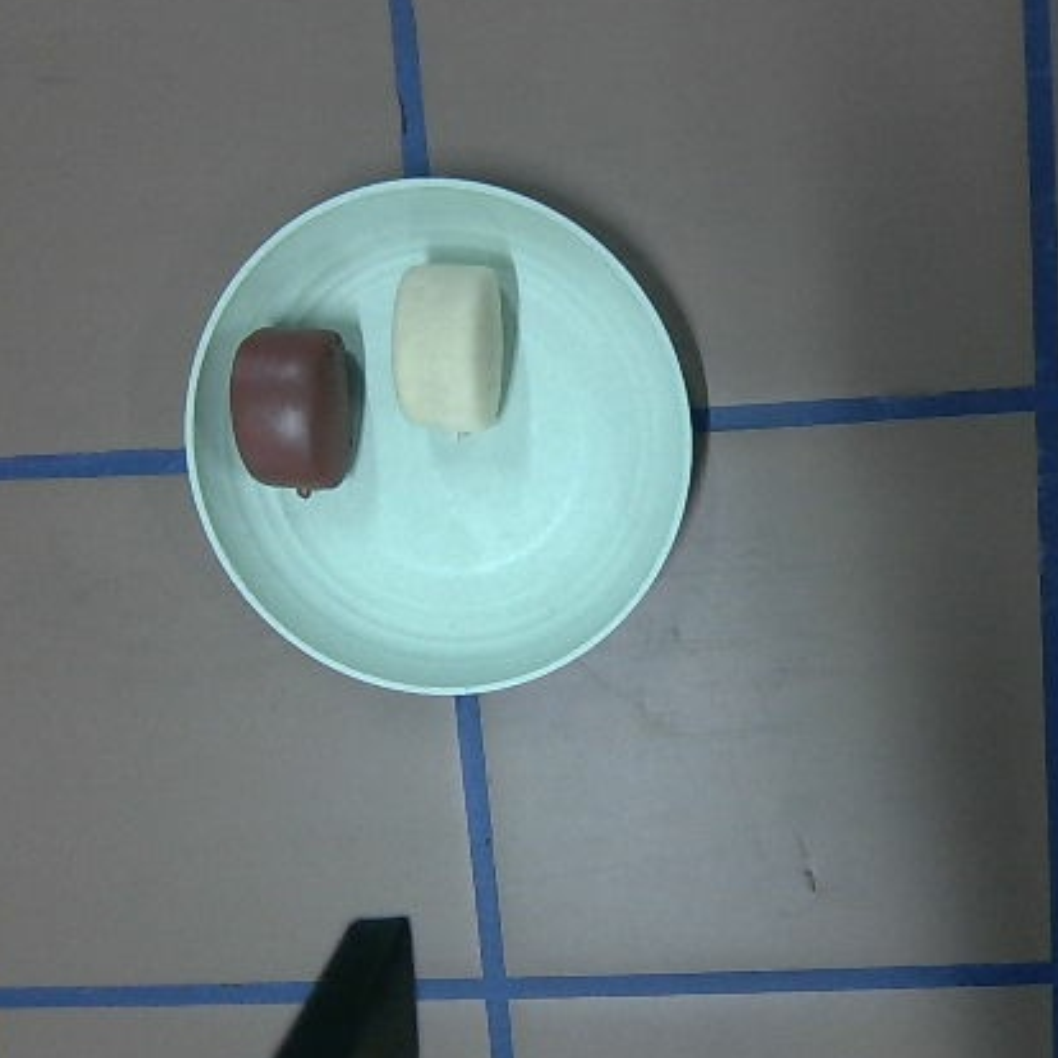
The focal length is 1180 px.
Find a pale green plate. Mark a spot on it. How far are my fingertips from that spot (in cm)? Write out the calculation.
Where the fingertips would meet: pixel (767, 942), depth ≈ 16.0 cm
Pale green plate: pixel (468, 563), depth ≈ 48.7 cm
Ahead = object depth − fingertip depth = 48.7 − 16.0 = 32.7 cm
Right of the fingertips ≈ -9.9 cm
Down from the fingertips ≈ -3.7 cm
Straight-line distance = √(ahead² + right² + down²) = √(32.7² + (-9.9)² + (-3.7)²) = 34.4 cm
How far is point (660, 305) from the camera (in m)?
0.471
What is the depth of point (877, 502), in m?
0.475
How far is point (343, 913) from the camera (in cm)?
51.5
